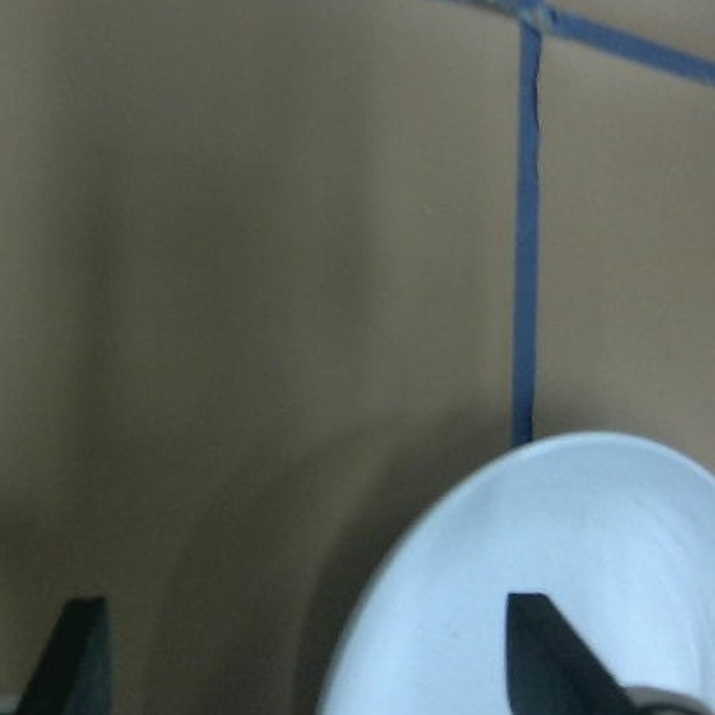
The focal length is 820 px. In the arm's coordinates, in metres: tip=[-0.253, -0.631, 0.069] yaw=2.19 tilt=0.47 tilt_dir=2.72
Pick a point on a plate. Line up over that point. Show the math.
Plate: at (589, 594)
Where the gripper would land: (191, 574)
Gap right in the image ≈ 0.143 m
Gap up in the image ≈ -0.018 m
Image right, in the arm's axes = (cos(yaw), sin(yaw)) = (cos(2.19), sin(2.19)) = (-0.580, 0.814)
Image up, in the arm's axes = (-sin(yaw), cos(yaw)) = (-0.814, -0.580)
Move = gap right · image right + gap up · image up = 0.143 · (-0.580, 0.814) + (-0.018) · (-0.814, -0.580) = (-0.068, 0.127) m
New position = tip + move = (-0.253, -0.631) + (-0.068, 0.127) = (-0.321, -0.504) m
Distance to move = √((-0.068)² + 0.127²) = 0.144 m
Lined up to begin with (within 0.02 m)? 0.144 ≥ 0.02, so no
